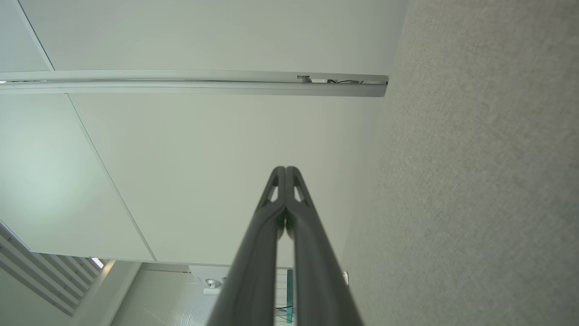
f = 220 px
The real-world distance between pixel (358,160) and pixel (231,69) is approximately 51 centimeters.
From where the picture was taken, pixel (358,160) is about 78 centimeters away.
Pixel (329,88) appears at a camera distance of 64 centimeters.
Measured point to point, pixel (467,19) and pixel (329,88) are 48 centimeters apart.
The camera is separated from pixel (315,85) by 64 centimeters.
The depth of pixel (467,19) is 18 centimeters.
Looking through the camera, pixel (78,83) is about 63 centimeters away.
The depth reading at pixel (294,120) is 70 centimeters.
